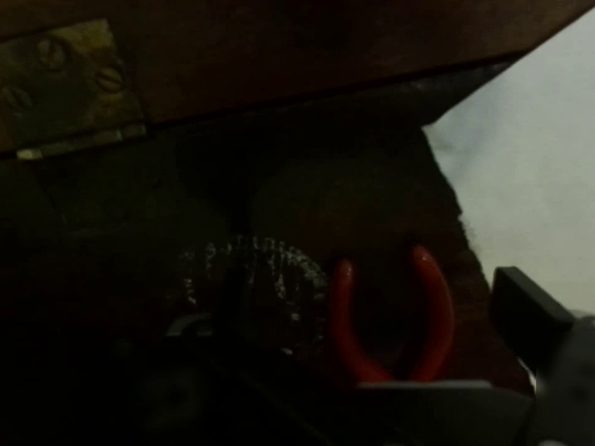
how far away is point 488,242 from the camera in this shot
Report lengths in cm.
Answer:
17
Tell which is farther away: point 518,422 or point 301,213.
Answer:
point 301,213
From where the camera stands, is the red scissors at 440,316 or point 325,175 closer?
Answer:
point 325,175
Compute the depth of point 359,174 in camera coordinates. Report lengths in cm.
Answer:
15
